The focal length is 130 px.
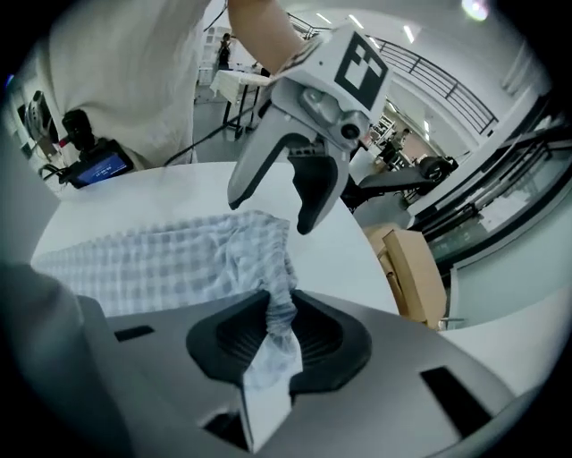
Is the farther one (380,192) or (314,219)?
(380,192)

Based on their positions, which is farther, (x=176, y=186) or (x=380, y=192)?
(x=380, y=192)

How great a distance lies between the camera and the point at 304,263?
213mm

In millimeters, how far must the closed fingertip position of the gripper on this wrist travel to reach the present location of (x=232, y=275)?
69

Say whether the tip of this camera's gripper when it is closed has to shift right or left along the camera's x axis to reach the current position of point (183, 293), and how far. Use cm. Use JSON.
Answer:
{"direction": "left", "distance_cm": 11.5}

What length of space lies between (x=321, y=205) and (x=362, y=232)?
0.747 ft

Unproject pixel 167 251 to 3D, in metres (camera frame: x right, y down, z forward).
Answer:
(-0.150, 0.034, 0.142)

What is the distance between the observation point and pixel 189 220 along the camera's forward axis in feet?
0.551

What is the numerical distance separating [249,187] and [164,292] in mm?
167

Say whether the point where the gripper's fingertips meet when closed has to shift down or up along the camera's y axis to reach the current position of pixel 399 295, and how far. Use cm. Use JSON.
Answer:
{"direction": "down", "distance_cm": 12.8}

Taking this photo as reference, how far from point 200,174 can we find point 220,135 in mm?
1827

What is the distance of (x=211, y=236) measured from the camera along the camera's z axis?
0.166 m

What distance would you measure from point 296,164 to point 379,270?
0.989ft

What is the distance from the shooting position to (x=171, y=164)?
210mm

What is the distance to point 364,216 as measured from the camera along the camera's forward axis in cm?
177.7

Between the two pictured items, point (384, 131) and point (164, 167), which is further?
point (384, 131)

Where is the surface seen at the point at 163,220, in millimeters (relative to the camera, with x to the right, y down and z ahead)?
(-174, -7, 158)

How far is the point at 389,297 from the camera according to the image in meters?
0.247

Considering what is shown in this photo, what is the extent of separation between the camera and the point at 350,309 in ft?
0.223

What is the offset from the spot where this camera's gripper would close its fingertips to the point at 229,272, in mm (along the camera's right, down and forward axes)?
(-58, 4, 46)

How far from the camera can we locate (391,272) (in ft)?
0.952

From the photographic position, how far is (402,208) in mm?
2501

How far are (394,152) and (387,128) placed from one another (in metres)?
1.408

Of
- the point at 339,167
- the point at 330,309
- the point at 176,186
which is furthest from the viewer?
the point at 176,186

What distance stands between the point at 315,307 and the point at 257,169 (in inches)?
4.33

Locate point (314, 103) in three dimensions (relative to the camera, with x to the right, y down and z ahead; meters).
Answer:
(0.025, -0.099, 0.087)

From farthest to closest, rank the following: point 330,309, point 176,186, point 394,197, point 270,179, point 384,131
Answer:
1. point 384,131
2. point 394,197
3. point 270,179
4. point 176,186
5. point 330,309
